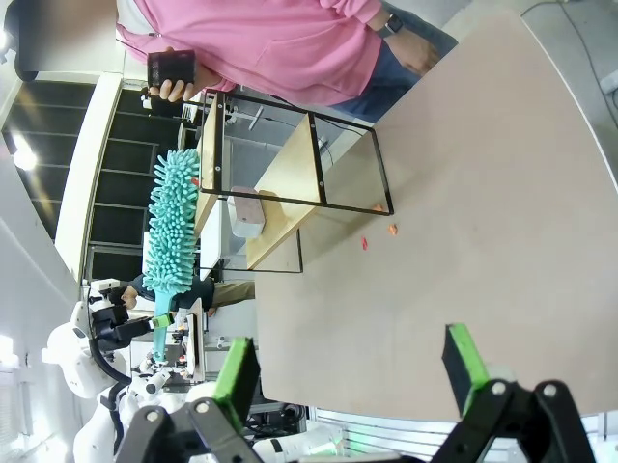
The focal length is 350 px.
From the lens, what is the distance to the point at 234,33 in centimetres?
59.1

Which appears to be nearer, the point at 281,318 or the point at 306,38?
the point at 306,38

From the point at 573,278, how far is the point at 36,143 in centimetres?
529.5

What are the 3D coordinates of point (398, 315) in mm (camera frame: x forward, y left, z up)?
(612, -173, -134)

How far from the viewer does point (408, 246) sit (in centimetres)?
60.2

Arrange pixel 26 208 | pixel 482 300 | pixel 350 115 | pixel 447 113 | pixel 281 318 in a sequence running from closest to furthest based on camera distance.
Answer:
pixel 482 300
pixel 447 113
pixel 350 115
pixel 281 318
pixel 26 208

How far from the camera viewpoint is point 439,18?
3.993ft

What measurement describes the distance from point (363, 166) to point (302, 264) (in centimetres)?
37.1

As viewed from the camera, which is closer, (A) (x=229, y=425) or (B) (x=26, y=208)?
(A) (x=229, y=425)

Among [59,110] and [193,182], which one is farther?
[59,110]

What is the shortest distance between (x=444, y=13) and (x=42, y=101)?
5.09 metres

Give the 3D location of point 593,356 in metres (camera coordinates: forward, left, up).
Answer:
(0.287, -0.333, -0.131)

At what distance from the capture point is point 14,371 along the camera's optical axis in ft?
7.15

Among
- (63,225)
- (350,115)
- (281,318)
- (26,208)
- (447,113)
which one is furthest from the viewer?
(63,225)

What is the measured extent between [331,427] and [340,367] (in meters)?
0.16

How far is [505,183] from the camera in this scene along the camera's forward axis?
423 mm

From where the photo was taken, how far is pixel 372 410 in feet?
2.10

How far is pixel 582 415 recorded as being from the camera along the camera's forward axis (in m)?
0.27

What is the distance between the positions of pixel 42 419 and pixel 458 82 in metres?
4.07

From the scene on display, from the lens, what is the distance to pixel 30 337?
8.437 feet

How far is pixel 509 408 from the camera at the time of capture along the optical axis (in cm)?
8.1

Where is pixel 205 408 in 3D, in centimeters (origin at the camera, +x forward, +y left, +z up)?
(9.0, 2.8, -4.8)

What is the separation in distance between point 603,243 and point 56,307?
4.28 meters
